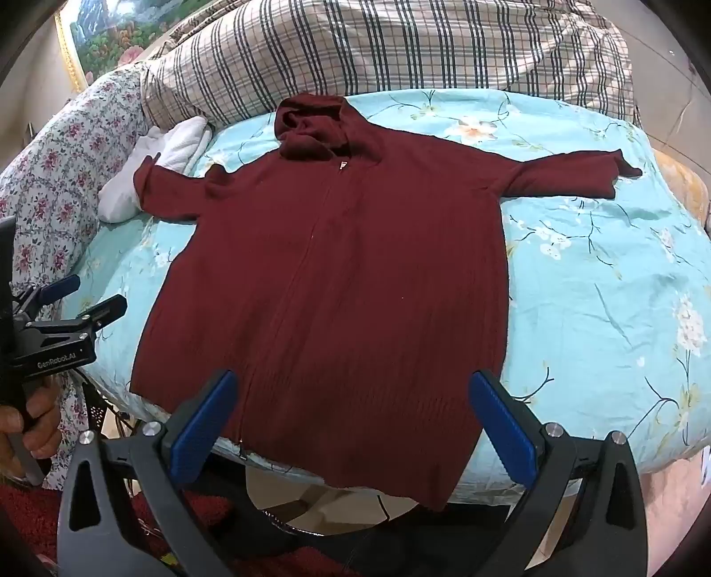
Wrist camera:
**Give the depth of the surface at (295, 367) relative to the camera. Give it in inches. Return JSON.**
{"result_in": 8}

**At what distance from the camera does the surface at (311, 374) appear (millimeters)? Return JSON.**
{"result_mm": 198}

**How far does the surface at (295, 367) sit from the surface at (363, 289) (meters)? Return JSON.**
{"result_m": 0.10}

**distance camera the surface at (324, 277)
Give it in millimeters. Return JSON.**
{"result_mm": 271}

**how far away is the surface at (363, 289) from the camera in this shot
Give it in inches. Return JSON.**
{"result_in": 10}

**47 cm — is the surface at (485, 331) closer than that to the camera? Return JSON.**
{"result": true}

